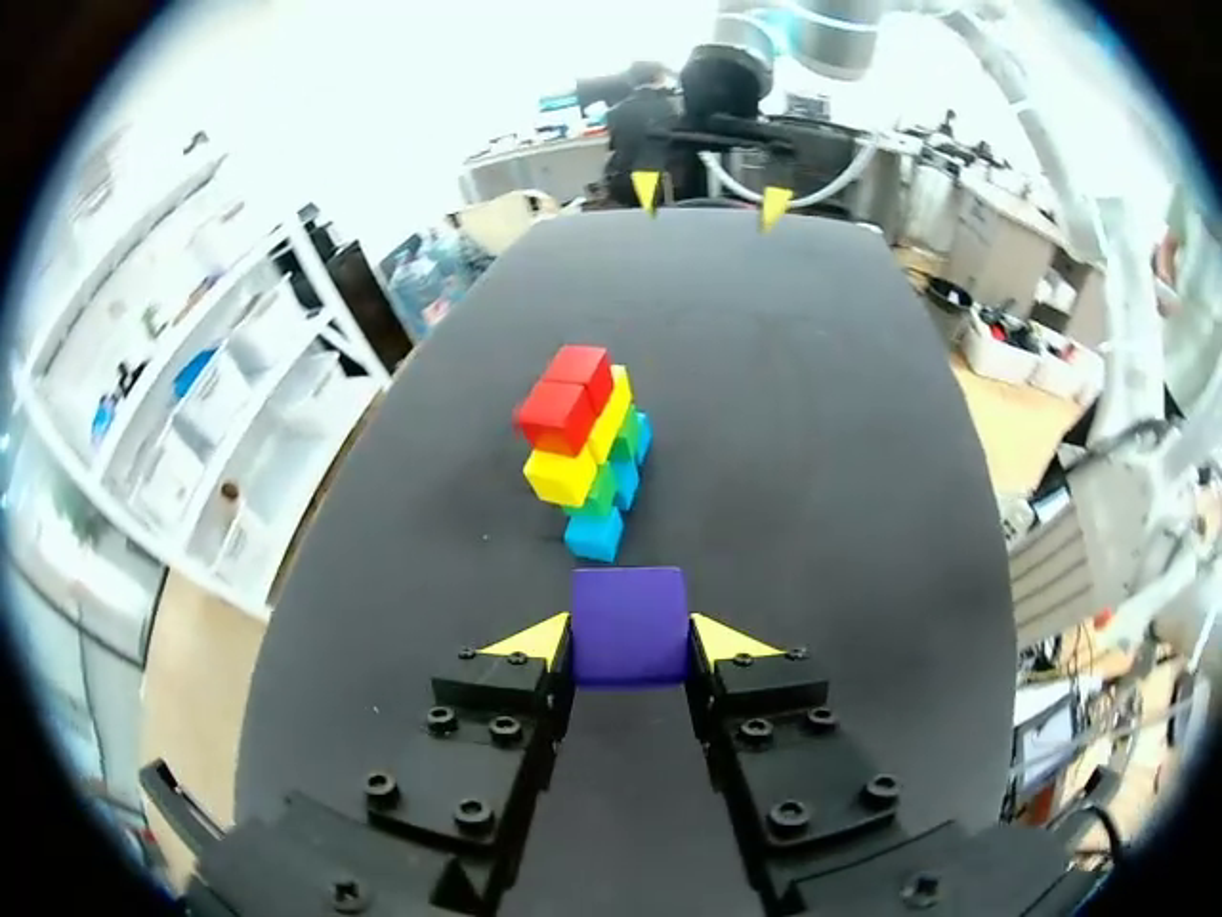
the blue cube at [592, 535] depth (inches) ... 10.3
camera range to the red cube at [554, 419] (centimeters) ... 20.6
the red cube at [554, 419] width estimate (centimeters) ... 4.1
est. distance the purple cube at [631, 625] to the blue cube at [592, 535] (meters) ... 0.167
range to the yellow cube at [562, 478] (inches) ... 8.7
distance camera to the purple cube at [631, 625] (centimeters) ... 9.8
